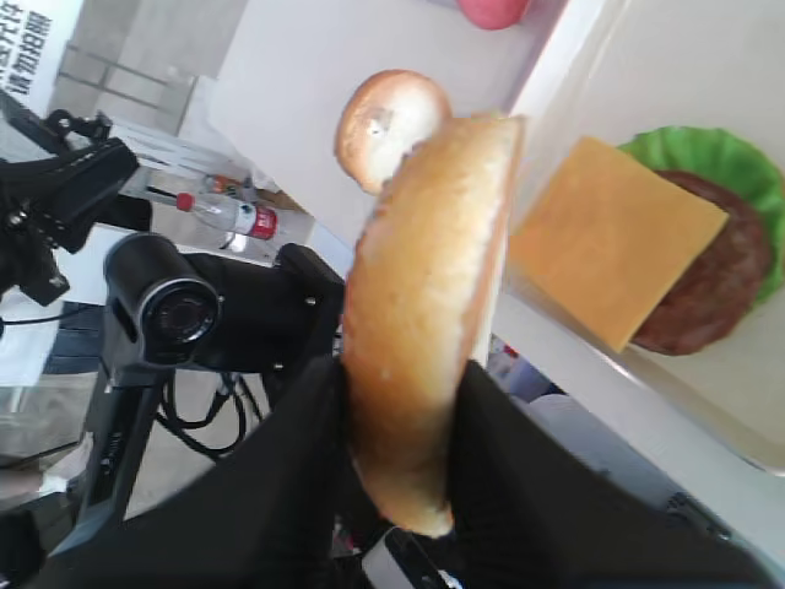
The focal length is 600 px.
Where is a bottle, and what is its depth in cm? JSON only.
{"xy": [218, 211], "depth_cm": 116.7}
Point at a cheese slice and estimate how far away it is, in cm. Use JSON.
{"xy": [611, 233], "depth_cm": 31.8}
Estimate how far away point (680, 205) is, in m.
0.300
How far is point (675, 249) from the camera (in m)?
0.298
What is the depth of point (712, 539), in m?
0.061
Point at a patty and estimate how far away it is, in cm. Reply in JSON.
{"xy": [715, 293], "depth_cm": 28.9}
